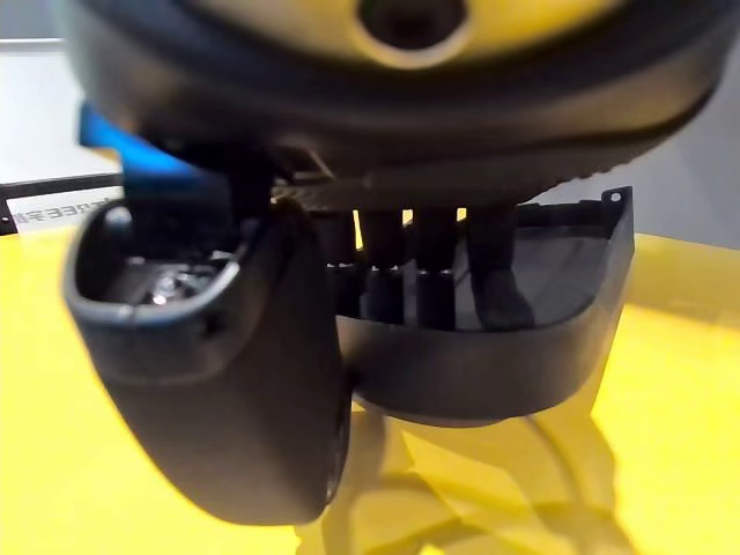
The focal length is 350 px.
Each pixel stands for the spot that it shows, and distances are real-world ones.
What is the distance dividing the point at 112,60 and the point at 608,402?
193 mm

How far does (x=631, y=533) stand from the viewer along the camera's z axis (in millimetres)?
106

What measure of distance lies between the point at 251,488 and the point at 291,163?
0.057 metres

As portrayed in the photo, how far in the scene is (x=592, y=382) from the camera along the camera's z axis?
6.45 inches

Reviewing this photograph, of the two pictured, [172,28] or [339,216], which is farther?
[339,216]

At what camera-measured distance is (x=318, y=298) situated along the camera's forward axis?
6.9 cm

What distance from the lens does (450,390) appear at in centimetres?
9.0

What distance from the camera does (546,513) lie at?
0.111 m

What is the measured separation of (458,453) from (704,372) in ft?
0.459

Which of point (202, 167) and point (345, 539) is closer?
point (202, 167)

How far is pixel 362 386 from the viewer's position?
0.097 metres

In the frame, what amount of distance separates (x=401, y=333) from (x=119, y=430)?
130 mm

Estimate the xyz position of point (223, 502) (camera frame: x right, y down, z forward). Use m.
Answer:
(-0.028, 0.040, 0.064)

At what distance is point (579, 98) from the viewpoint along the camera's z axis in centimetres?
4.7

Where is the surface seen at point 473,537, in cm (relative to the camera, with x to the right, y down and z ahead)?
(2.9, 7.7, 10.5)

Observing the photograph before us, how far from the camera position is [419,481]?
0.395 ft

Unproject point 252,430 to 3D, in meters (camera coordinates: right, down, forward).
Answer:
(-0.020, 0.024, 0.056)

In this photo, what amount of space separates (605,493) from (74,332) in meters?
0.271

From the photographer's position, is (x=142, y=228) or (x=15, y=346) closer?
(x=142, y=228)

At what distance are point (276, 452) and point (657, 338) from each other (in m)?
0.222

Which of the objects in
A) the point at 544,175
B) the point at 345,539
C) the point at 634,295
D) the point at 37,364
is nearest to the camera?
the point at 544,175

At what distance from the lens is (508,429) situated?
0.140m

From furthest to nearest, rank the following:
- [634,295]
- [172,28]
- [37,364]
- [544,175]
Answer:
[634,295], [37,364], [544,175], [172,28]
